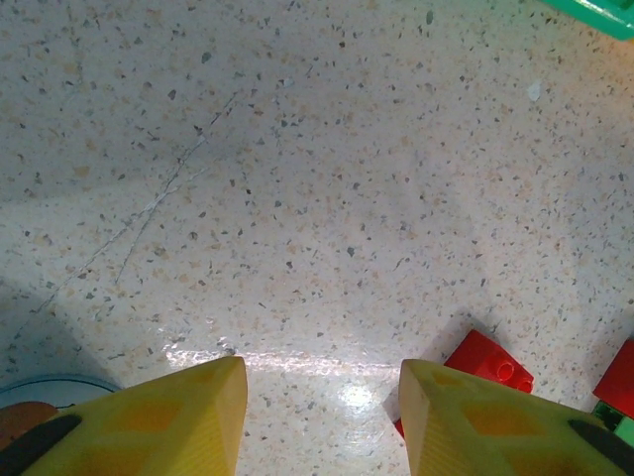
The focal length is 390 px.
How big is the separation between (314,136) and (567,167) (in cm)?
13.3

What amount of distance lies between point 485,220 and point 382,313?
0.223 feet

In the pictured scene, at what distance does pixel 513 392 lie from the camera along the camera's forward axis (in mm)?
71

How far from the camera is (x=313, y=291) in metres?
0.170

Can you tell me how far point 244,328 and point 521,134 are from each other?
0.519ft

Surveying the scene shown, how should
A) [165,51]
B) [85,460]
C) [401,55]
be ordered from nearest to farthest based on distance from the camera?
[85,460] → [165,51] → [401,55]

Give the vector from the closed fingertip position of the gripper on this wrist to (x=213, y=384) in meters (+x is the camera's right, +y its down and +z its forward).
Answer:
(-0.021, -0.006, -0.019)

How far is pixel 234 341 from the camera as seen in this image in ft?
0.540

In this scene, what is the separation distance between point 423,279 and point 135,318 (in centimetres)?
12.8

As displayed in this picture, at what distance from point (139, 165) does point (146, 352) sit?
0.075 meters

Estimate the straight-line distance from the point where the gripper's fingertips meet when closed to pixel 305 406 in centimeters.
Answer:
9.6

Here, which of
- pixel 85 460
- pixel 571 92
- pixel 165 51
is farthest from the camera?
pixel 571 92

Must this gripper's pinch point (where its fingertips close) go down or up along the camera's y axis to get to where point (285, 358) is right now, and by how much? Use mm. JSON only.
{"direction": "down", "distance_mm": 20}

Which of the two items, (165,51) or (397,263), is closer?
(165,51)

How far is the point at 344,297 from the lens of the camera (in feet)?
0.572

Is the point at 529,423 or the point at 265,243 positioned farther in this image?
the point at 265,243

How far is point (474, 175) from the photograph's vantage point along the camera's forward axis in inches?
7.13

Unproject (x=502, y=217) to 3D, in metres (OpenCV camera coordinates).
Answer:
(0.092, -0.010, 0.189)

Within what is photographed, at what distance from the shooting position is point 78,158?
0.138 metres

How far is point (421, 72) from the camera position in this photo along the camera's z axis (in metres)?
0.166

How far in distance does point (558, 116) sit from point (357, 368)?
15.7 cm

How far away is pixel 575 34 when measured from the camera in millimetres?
183

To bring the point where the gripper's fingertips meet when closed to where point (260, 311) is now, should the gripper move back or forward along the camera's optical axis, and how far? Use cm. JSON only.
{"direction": "forward", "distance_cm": 7.2}

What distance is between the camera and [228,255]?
15.8cm

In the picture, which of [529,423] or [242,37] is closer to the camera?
[529,423]

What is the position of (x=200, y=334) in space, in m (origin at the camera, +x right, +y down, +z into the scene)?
(-0.049, 0.041, 0.160)

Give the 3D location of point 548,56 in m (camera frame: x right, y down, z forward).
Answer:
(0.110, -0.086, 0.181)
